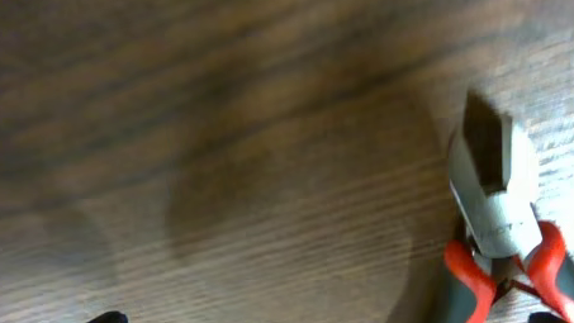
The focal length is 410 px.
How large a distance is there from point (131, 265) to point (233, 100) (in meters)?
0.055

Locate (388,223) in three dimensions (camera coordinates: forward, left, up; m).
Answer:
(0.095, -0.024, -0.015)

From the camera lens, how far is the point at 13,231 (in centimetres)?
11.4

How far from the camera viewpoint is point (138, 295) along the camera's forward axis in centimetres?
11.5

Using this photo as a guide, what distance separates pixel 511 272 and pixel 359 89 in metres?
0.058

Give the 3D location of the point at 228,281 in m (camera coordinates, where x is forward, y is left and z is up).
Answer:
(0.109, 0.015, -0.032)

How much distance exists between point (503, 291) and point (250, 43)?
8.3 centimetres

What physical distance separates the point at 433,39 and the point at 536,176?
0.121ft

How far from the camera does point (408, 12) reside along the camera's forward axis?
0.078 metres

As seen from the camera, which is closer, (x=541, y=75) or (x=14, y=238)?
(x=541, y=75)

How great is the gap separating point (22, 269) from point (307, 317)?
0.080 metres

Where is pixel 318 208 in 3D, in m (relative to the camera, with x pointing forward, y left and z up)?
(0.097, -0.008, -0.011)

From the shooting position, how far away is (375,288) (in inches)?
4.02

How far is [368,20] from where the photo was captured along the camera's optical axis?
0.263 ft

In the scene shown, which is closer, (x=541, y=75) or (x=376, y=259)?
(x=541, y=75)

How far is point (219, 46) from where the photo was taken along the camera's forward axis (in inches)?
3.42

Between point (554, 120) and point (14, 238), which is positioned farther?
point (14, 238)

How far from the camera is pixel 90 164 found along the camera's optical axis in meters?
0.102

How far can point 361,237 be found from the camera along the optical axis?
98mm

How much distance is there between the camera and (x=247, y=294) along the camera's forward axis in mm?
109

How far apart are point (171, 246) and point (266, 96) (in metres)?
0.047
